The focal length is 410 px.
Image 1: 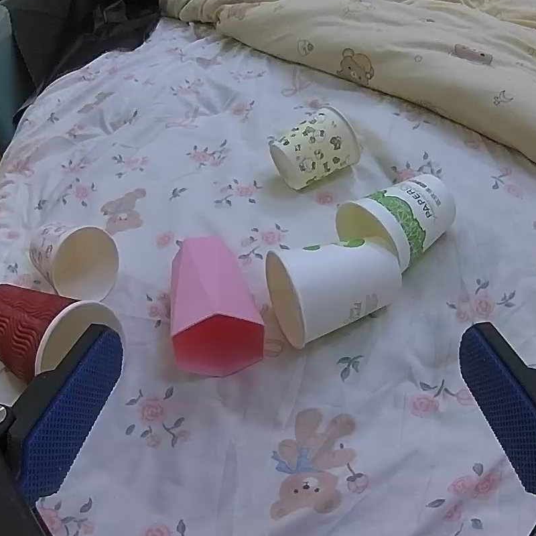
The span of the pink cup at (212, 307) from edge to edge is 58 mm.
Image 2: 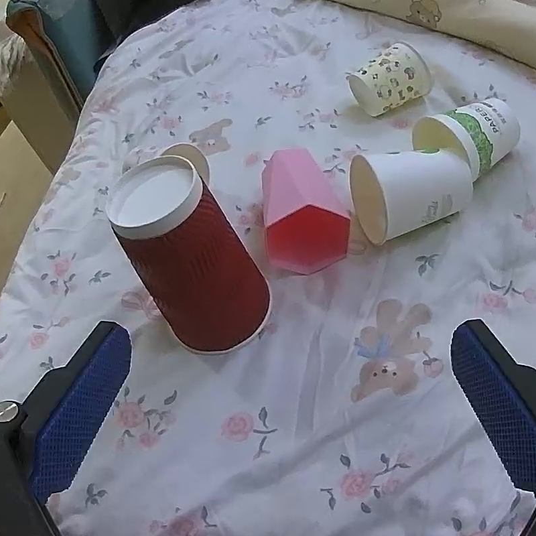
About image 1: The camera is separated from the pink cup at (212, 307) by 251 mm.
